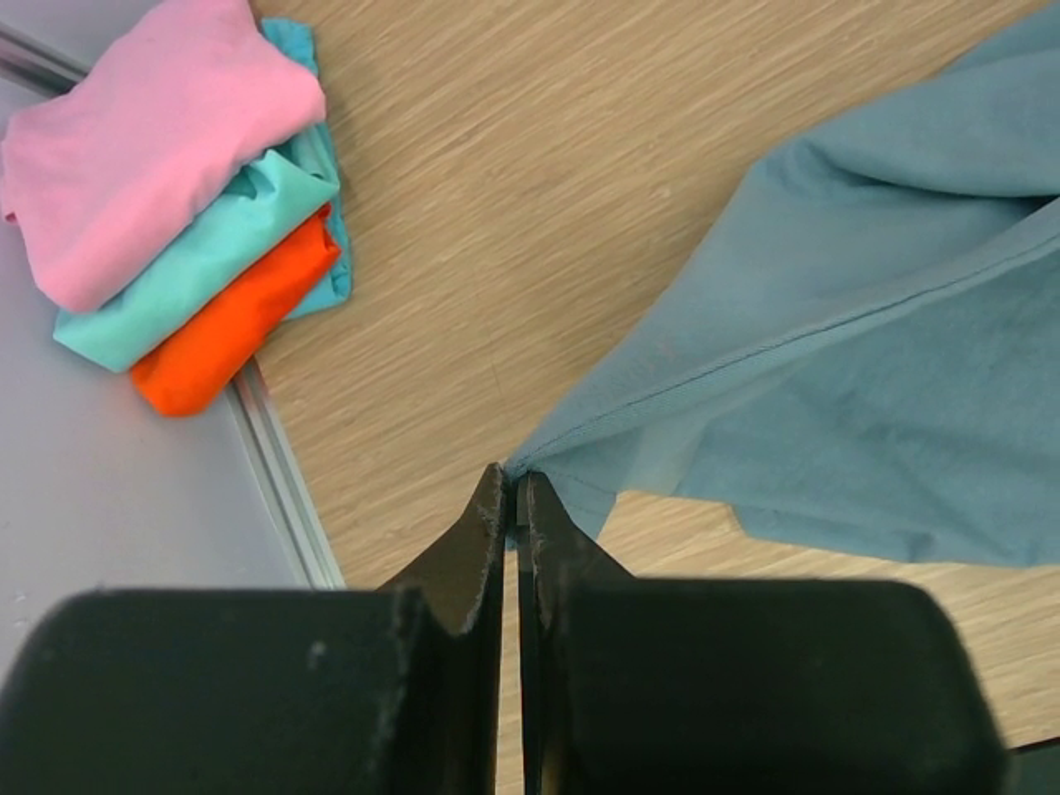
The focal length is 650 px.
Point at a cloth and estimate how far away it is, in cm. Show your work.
Pixel: (111, 164)
Edges: (25, 237), (262, 38)
Size in the image = sqrt((262 - 25)**2 + (237 - 38)**2) = 309 px
Real size ~ 20.2 cm
Distance = focal length * real size / size in the image = 650 * 20.2 / 309 = 42.5 cm
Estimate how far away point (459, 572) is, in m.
0.087
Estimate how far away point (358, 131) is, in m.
0.487
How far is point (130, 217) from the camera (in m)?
0.399
